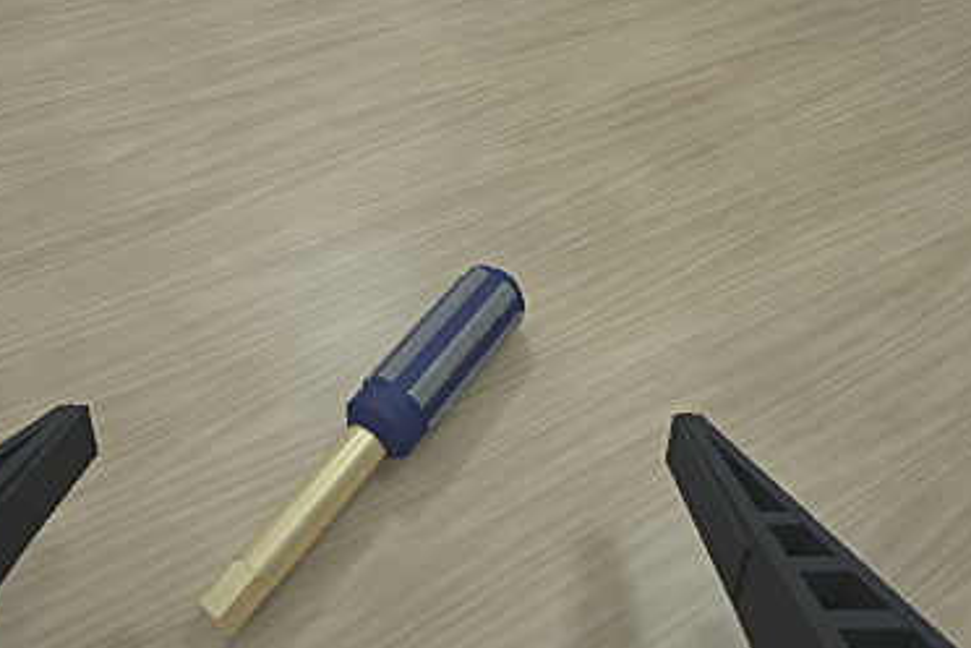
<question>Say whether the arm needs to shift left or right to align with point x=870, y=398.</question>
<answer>Right</answer>
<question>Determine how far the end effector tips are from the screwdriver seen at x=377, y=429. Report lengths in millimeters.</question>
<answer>About 17 millimeters</answer>
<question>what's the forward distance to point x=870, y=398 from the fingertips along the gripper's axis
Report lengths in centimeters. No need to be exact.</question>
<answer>About 3 centimeters</answer>
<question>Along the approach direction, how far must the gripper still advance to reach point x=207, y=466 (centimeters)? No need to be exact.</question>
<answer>About 2 centimeters</answer>
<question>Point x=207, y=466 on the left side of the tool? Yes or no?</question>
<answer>Yes</answer>
